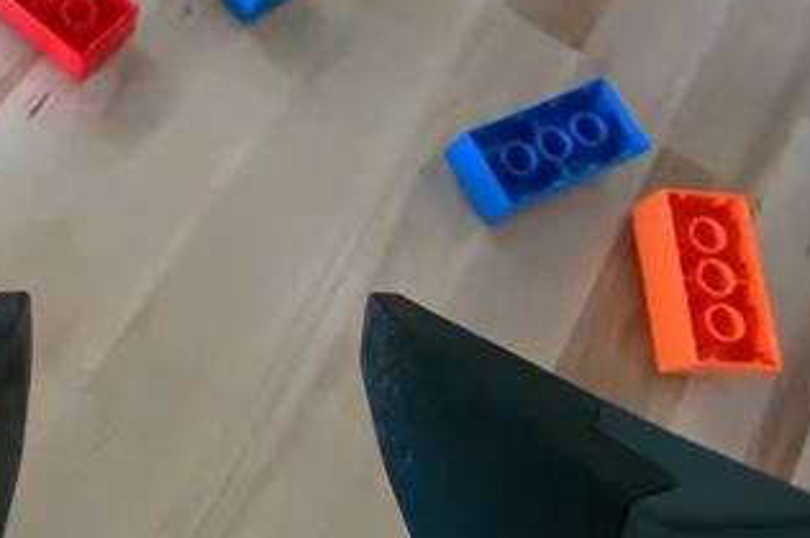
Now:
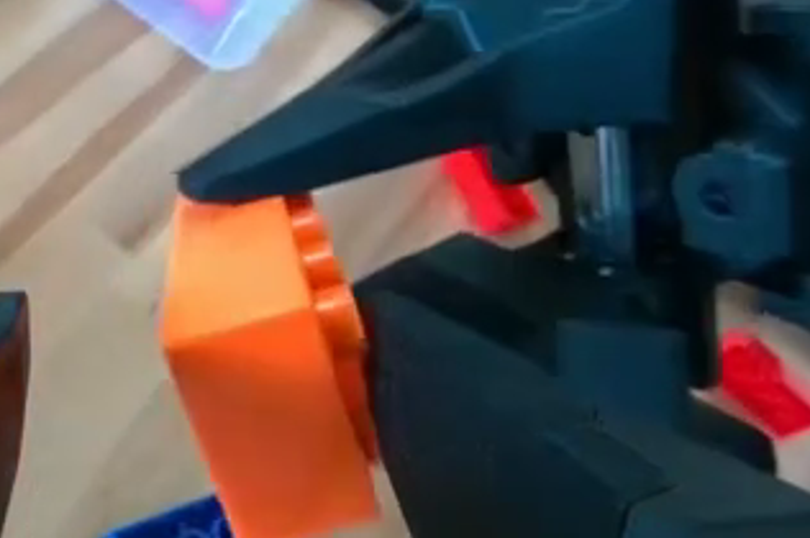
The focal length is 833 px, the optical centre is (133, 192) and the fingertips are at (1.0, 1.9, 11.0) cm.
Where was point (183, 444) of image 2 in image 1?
[522, 56]
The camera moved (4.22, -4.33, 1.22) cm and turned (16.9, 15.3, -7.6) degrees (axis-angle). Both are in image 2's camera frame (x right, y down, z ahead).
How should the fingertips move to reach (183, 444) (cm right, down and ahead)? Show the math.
Match in image 1: (522, 56)
Lens distortion: small
Without the rotation = (522, 56) rotated by (-16.9, -15.3, 7.6) degrees = (273, 340)
Shift in y = 340 - 444 = -104 px
Pixels from centre = 340 - 192 = 148 px
Depth = (focal length · move down - pixels from centre · move ahead) / shift = (833 · (-4.33) - 148 · 1.22) / (-104) = (-3606.89 - 180.56) / (-104) = -3787.45 / (-104) = 36.4 cm
Right of the camera = (x - centre x) · depth / focal length = (183 - 133) · 36.4 / 833 = 2.2 cm
Down from the camera = (y - centre y) · depth / focal length = (444 - 192) · 36.4 / 833 = 11.0 cm
From the fingertips = (right, down, depth) - fingertips = (2.2, 11.0, 36.4) - (1.0, 1.9, 11.0) = (1.2, 9.1, 25.4) cm
Is that point where the fingertips would close? no
